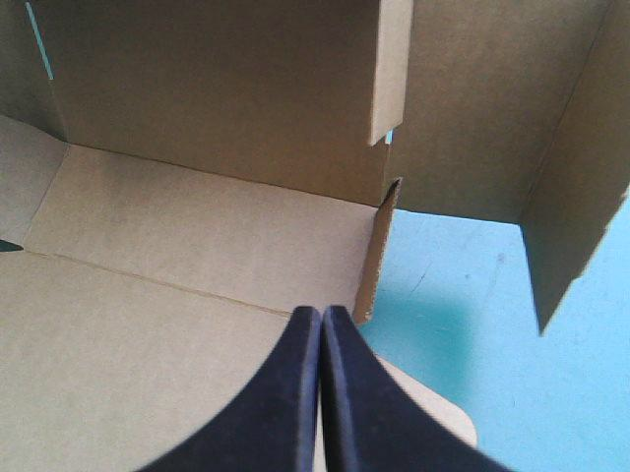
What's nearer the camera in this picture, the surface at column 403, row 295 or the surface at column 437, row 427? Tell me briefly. The surface at column 437, row 427, it seems.
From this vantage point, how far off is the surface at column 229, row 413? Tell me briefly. Close to 7.4 cm.
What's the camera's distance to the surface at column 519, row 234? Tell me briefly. 44.0 cm, roughly.
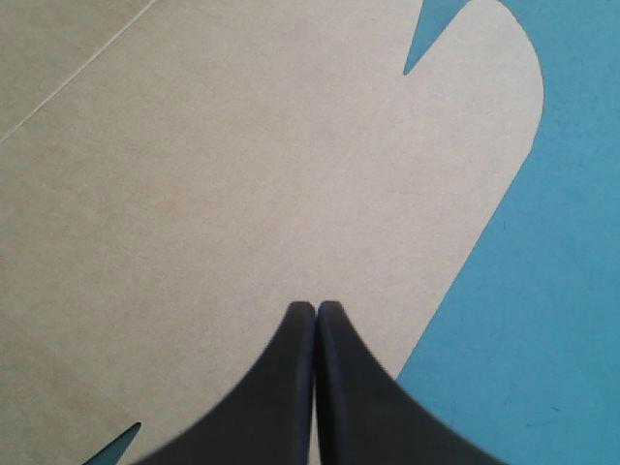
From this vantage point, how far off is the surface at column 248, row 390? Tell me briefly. Close to 7.9 cm.
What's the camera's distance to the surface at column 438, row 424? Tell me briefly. 7.0 cm, roughly.
